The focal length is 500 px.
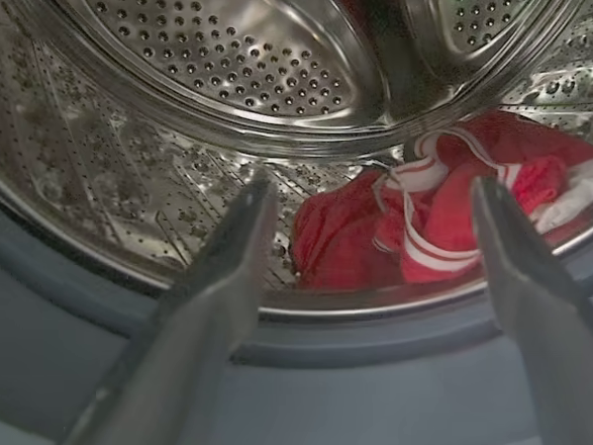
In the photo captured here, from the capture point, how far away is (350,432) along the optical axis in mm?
212

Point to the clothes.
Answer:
[437, 215]

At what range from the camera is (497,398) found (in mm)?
221

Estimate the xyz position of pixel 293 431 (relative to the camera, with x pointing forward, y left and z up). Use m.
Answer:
(0.208, 0.000, -0.081)

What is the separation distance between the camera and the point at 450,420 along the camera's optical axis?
0.218 meters

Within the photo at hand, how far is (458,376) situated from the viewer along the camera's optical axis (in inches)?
9.21

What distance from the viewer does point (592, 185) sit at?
272 mm

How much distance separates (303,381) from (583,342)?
0.576 ft

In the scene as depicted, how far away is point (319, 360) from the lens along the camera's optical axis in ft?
0.790

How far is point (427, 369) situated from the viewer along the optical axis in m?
0.240

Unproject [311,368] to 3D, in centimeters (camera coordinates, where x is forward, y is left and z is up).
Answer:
(23.5, -0.8, -6.5)

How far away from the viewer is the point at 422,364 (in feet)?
0.795

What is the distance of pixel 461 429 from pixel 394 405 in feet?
0.098

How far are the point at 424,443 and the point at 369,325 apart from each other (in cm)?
6.7
